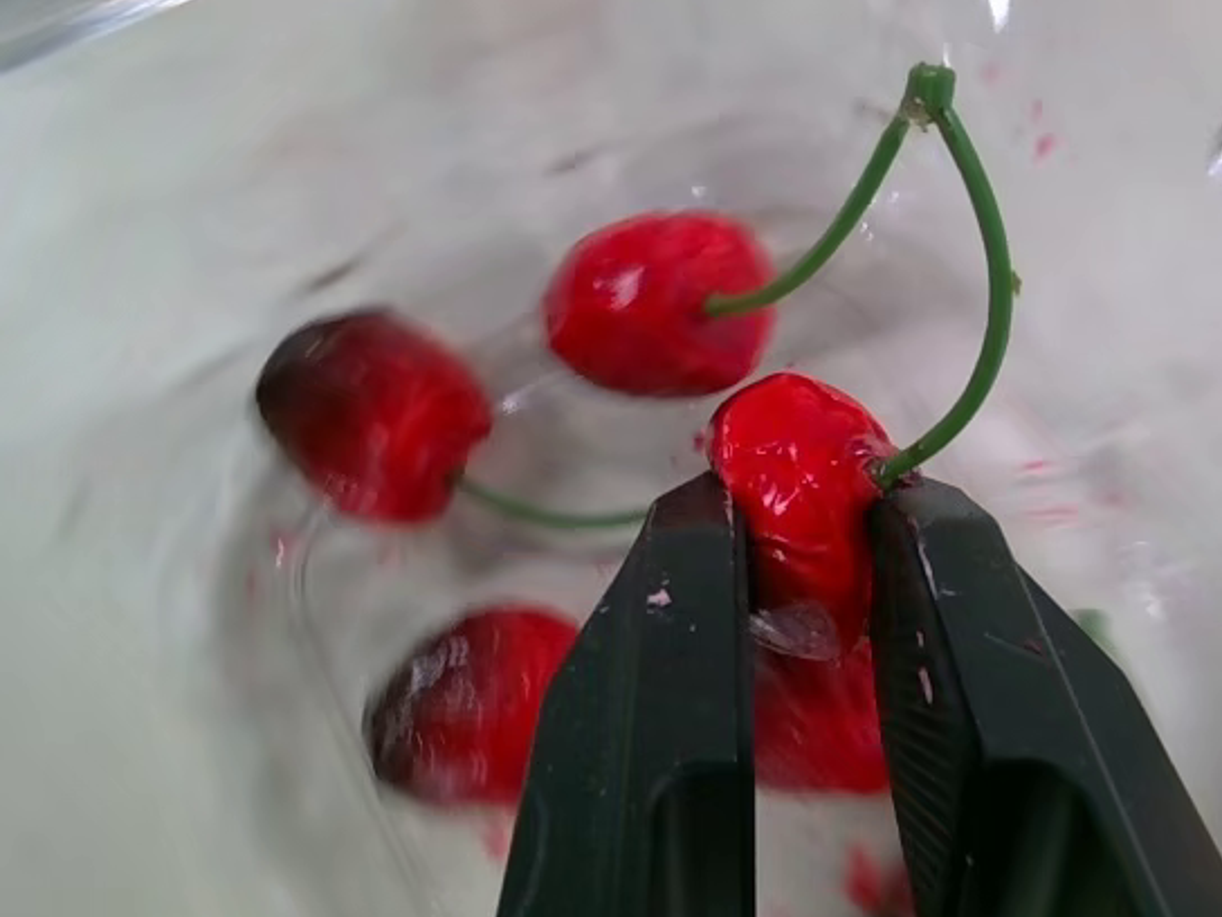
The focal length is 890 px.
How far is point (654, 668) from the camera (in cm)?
6.5
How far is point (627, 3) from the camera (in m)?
0.149
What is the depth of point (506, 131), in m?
0.145
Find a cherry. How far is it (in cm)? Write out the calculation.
Position in the image: (625, 320)
Endpoints: (658, 214), (658, 396)
Size in pixels = 396 − 214 = 182 px
Real size ≈ 2.4 cm
Distance = focal length × real size ÷ size in pixels = 890 × 2.4 ÷ 182 = 11.7 cm
